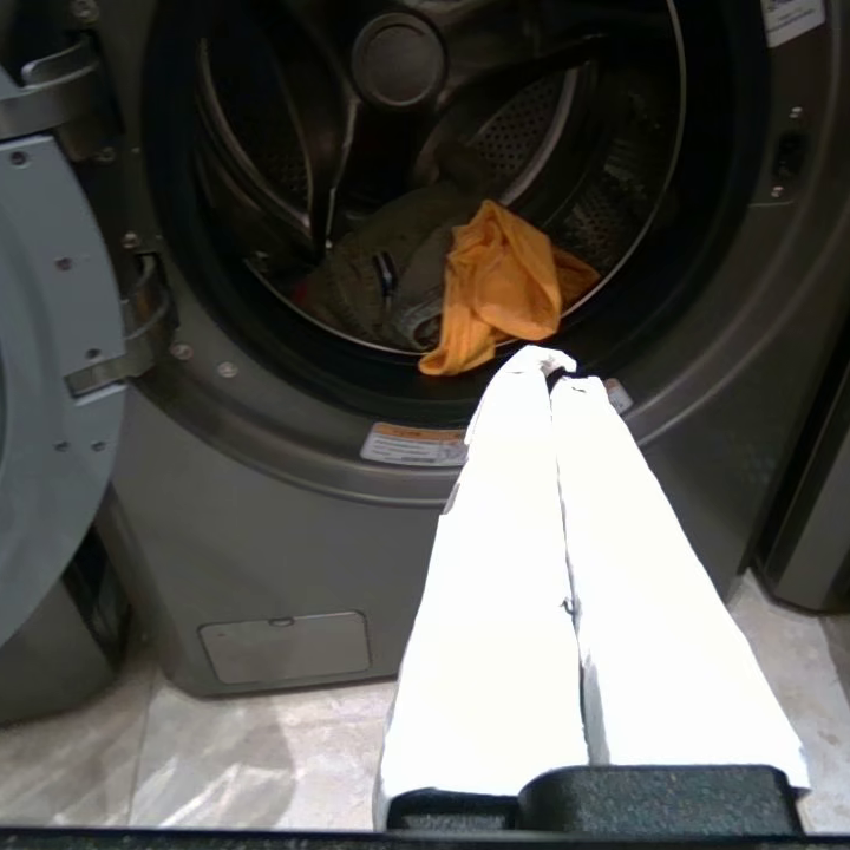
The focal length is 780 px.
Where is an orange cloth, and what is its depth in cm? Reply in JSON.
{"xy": [516, 279], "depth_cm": 72.3}
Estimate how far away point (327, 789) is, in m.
0.799
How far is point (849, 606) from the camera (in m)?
0.940
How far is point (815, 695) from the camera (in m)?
0.879
